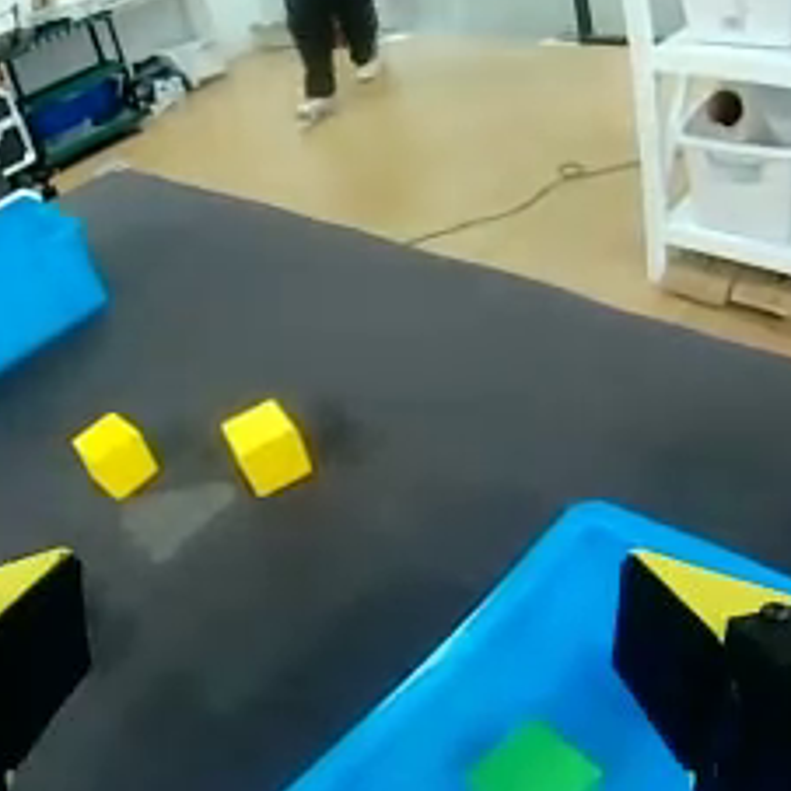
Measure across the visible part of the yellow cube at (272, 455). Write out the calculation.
Physical size ≈ 4.1 cm
Edge pixels: (249, 409), (287, 484)
Size in the image = √((287 − 249)² + (484 − 409)²) = 84 px
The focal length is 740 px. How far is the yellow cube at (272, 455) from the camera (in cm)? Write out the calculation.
Depth = focal length × physical size / size in the image = 740 × 4.1 / 84 = 36.1 cm
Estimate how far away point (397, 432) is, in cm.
37.4
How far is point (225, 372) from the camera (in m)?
0.457
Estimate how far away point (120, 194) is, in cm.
78.4
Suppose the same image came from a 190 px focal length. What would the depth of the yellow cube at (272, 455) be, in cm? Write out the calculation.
Depth = focal length × physical size / size in the image = 190 × 4.1 / 84 = 9.3 cm
